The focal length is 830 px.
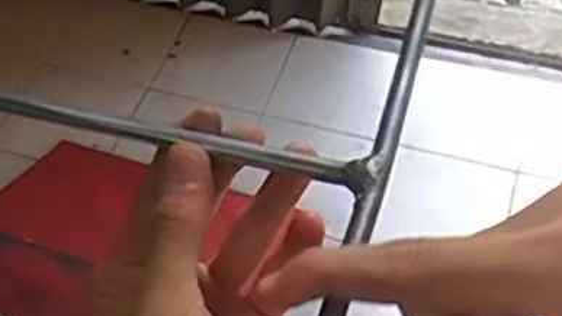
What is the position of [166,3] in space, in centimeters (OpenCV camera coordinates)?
(-20.6, -27.6, 150.1)

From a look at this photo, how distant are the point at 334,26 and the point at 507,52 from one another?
287 millimetres

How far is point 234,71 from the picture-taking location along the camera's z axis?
4.590 feet

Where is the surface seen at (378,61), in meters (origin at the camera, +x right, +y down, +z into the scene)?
(0.157, -0.157, 1.405)

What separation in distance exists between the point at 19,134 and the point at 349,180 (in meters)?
1.087

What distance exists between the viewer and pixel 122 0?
4.827 feet

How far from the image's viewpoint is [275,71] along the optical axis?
141.3 centimetres

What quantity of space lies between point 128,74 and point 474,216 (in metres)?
0.578

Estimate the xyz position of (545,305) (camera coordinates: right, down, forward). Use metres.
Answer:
(0.064, 0.036, 0.210)

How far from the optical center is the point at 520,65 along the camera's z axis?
1437 mm

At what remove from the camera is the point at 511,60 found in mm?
1433

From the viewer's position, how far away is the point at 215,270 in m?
0.314

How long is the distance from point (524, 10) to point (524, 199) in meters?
0.449

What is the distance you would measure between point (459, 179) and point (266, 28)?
42.9 centimetres

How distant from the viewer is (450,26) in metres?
1.484

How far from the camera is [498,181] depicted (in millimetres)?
1242

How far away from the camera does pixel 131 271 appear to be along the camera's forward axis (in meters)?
0.289

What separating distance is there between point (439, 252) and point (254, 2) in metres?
1.264
